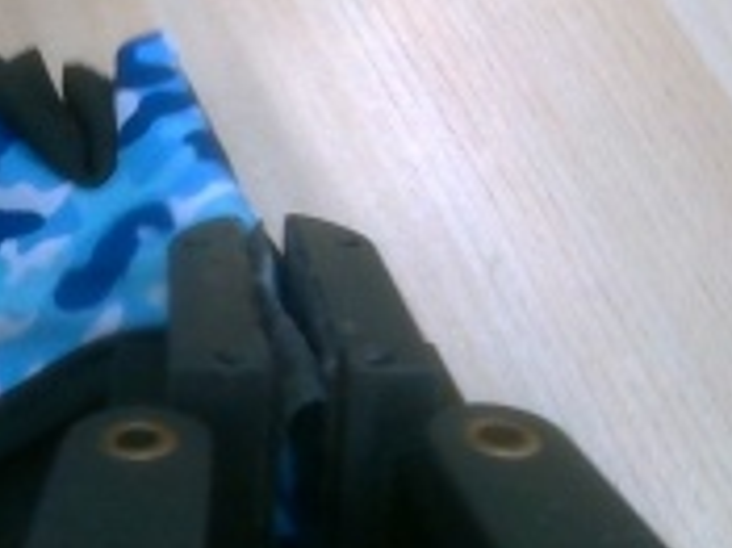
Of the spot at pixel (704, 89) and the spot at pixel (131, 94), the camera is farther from the spot at pixel (704, 89).
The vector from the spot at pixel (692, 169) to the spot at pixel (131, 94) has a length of ten centimetres.
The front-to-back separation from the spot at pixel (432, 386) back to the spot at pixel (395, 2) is eight centimetres.
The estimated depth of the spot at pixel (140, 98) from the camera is ten centimetres.
